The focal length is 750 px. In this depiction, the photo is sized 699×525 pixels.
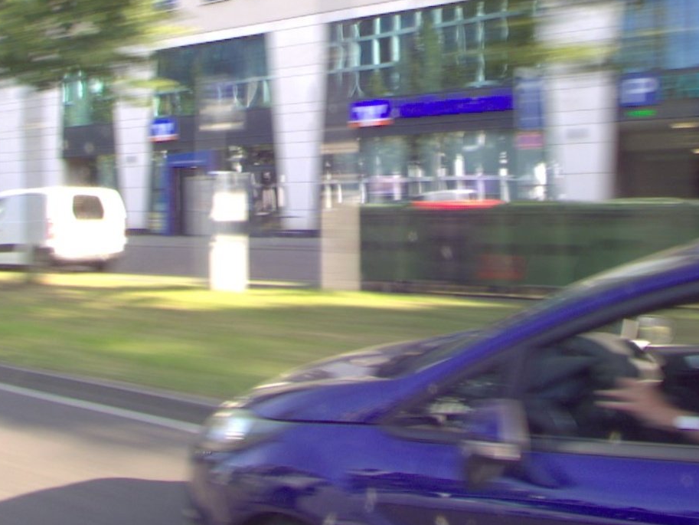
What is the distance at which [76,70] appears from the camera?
11.0 metres

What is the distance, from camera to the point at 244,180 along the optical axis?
27.3 metres

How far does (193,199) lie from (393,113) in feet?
29.2

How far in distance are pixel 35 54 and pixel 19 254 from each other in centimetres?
614

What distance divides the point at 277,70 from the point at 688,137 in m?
13.7

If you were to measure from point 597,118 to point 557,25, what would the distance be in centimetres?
1382

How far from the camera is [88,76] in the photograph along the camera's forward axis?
1092cm

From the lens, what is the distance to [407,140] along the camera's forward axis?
76.8 ft

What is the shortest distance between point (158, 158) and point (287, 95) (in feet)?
22.3

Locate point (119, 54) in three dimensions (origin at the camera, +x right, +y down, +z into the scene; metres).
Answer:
(-3.23, -2.80, 10.28)

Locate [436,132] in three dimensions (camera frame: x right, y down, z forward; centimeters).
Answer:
(264, -384, 2292)

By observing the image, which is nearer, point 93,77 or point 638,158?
point 93,77

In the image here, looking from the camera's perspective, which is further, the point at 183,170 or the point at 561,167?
the point at 183,170

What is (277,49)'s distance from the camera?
25.4 metres

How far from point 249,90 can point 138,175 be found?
19.8 feet

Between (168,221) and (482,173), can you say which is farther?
(168,221)

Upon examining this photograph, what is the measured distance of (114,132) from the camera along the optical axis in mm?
29965

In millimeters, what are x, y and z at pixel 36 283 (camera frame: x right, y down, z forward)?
(-5198, 318, 12411)

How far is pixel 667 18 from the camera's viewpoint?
7.47 meters

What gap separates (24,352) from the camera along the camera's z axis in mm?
7115

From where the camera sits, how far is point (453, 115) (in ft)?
74.1

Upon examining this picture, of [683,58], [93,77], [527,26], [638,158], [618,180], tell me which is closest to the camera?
[527,26]

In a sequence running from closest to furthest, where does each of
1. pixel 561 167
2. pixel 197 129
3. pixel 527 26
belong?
pixel 527 26 < pixel 561 167 < pixel 197 129
